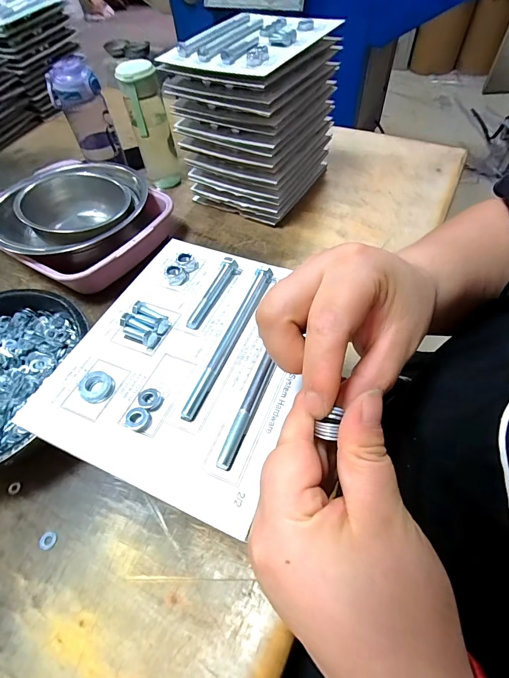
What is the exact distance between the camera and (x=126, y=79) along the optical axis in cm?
56.4

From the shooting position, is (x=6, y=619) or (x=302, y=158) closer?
(x=6, y=619)

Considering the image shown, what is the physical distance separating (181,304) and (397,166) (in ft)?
2.126

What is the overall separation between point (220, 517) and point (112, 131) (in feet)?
2.358

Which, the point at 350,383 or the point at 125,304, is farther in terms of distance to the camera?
the point at 125,304

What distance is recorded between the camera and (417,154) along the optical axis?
741mm

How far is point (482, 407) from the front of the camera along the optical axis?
0.189 m

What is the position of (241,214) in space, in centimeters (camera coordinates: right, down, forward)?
(-2.5, -23.4, 63.6)

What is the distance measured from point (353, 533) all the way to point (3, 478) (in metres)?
0.436

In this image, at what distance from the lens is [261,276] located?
0.309m

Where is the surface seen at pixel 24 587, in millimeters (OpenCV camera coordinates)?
(-224, 243, 331)

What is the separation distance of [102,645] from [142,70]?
776mm

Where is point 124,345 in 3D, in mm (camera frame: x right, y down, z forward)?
(-109, 6, 284)

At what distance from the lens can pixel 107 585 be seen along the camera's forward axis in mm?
327

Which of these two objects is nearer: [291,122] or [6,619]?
[6,619]

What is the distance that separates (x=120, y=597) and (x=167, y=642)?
5.9 cm

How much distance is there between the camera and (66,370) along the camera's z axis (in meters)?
0.271

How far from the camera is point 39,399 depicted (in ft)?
0.835

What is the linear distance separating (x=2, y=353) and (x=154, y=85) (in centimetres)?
51.0

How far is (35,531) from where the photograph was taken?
0.357m

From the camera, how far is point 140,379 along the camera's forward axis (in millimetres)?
264

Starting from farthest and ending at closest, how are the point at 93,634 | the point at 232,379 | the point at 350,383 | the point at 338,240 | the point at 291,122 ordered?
the point at 338,240, the point at 291,122, the point at 93,634, the point at 232,379, the point at 350,383

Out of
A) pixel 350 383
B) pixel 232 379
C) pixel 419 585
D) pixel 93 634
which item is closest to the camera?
pixel 419 585
